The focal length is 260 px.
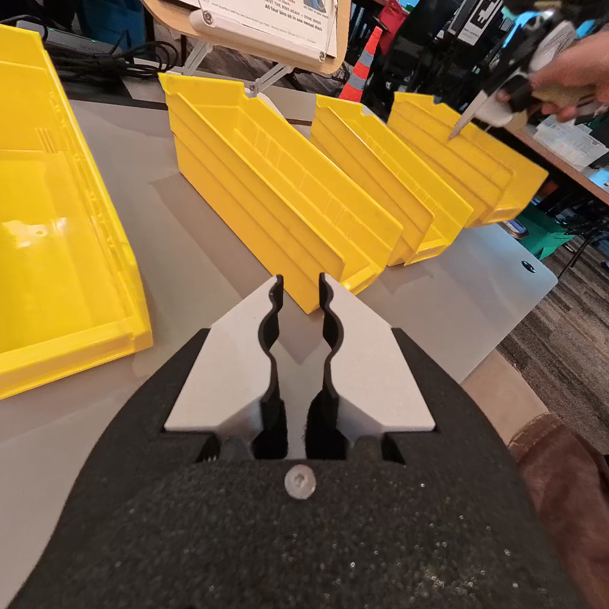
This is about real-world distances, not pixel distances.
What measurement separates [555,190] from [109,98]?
2.882 metres

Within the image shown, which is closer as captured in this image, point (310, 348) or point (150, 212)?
point (310, 348)

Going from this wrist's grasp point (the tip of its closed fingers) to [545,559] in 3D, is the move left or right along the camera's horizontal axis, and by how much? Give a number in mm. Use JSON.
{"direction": "right", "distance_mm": 41}

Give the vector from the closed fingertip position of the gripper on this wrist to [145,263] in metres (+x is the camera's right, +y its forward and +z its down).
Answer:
(-0.158, 0.101, -0.026)

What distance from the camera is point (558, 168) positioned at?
1335 millimetres

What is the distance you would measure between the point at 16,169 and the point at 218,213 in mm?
196

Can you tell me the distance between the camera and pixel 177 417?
65 millimetres

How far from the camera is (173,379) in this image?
0.247 ft

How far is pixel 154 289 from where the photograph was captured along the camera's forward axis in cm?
24.3

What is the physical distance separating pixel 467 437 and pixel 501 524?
17 millimetres

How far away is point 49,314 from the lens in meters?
0.201

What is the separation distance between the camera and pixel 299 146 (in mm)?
307

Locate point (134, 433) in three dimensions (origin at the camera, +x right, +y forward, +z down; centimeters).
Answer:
(-4.1, 6.2, 3.1)

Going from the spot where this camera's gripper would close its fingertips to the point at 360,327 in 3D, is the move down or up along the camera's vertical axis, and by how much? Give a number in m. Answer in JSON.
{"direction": "down", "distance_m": 0.023}

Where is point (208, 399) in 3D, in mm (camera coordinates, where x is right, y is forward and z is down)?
(-26, 70, 26)

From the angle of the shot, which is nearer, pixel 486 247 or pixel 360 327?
pixel 360 327

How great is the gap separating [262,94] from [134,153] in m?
0.385

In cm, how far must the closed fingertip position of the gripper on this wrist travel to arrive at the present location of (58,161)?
33.3

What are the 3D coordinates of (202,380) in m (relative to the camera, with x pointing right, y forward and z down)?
(-0.030, 0.075, 0.022)

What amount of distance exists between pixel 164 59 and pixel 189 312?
82.9 centimetres

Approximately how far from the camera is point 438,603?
1.45 inches

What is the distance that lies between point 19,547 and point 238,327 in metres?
0.182

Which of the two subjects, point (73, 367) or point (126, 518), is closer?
point (126, 518)

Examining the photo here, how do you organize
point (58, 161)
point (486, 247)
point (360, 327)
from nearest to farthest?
point (360, 327)
point (58, 161)
point (486, 247)

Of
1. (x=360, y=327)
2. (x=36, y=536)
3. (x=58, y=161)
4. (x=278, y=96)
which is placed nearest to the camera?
(x=360, y=327)

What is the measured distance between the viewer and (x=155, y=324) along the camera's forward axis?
225 mm

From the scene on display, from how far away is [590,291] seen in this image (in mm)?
2232
